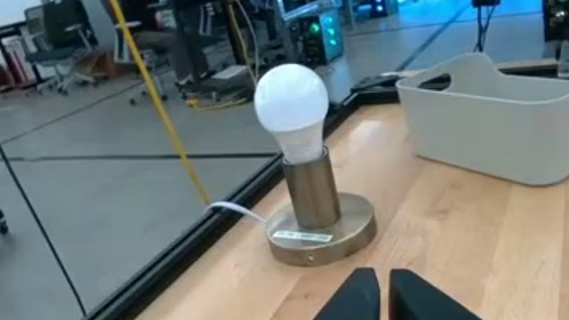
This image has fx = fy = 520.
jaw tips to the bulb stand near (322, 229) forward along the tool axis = 311 millimetres
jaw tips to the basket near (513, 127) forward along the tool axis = 357 millimetres
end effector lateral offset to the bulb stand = 20 millimetres left
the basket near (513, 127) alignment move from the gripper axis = 150 millimetres right and 44 millimetres down
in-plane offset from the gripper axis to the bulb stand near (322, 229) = 20 millimetres left and 123 millimetres down
